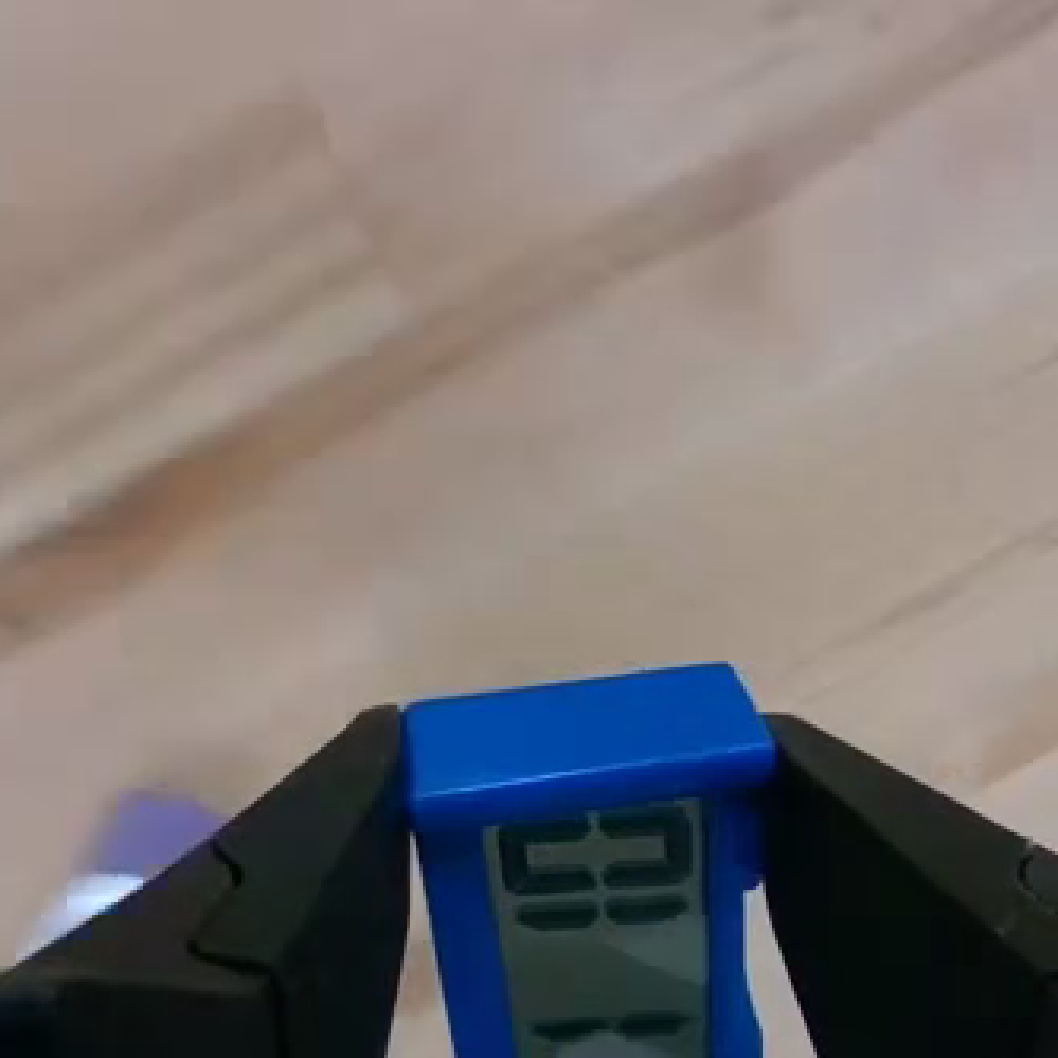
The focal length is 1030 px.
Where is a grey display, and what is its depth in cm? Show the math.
Location: (595, 875)
Endpoints: (511, 979), (706, 955)
Apparent size = √((706 − 511)² + (979 − 955)²) = 196 px
Physical size ≈ 1.9 cm
Depth = focal length × physical size / apparent size = 1030 × 1.9 / 196 = 10.0 cm
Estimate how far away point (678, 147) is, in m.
0.167
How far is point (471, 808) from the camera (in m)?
0.089
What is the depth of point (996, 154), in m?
0.176
